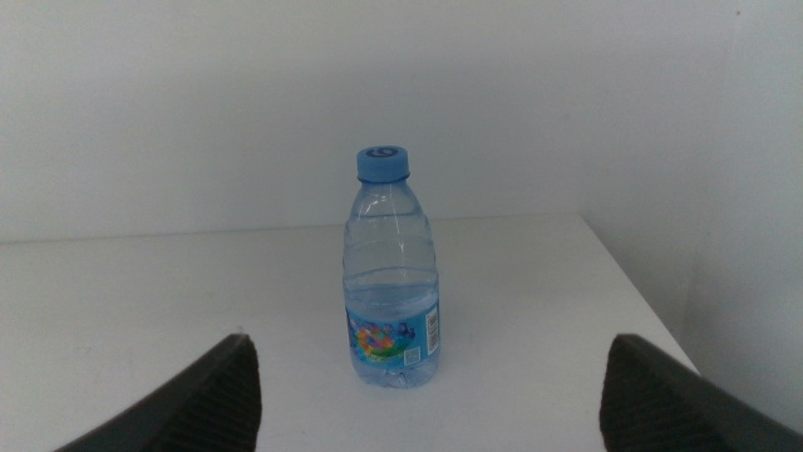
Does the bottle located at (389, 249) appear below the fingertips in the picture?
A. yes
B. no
B. no
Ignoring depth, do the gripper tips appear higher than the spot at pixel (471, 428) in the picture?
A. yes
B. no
A. yes
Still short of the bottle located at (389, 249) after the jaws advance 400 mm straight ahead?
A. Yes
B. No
B. No
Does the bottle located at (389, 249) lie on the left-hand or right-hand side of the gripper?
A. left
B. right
A. left
